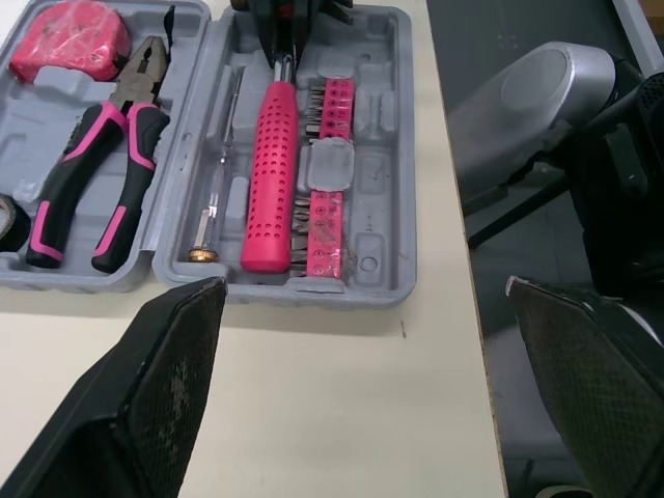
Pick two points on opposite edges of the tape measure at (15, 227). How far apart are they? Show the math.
True size ~ 2.5 cm
Opposite edges: (15, 202), (15, 251)
Apparent size = 251 - 202 = 49 px
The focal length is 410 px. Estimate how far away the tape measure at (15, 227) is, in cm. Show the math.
Depth = focal length * true size / apparent size = 410 * 2.5 / 49 = 20.9 cm
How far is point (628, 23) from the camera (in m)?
1.272
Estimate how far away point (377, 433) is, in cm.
17.3
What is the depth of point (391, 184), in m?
0.217
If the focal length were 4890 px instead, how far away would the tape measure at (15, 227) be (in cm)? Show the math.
Depth = focal length * true size / apparent size = 4890 * 2.5 / 49 = 249.5 cm
